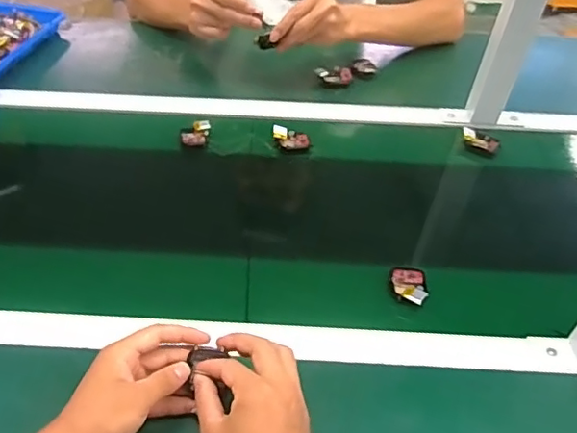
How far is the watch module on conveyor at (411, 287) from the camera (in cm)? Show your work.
Opposite edges: (390, 287), (426, 287)
True size ≈ 3.9 cm
Size in the image = 426 - 390 = 36 px
Focal length ≈ 560 px
Distance from the camera = focal length * true size / size in the image = 560 * 3.9 / 36 = 60.7 cm
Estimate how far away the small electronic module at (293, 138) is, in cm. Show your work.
Opposite edges: (271, 133), (311, 146)
True size ≈ 5.8 cm
Size in the image = sqrt((311 - 271)^2 + (146 - 133)^2) = 42 px
Distance from the camera = focal length * true size / size in the image = 560 * 5.8 / 42 = 77.3 cm
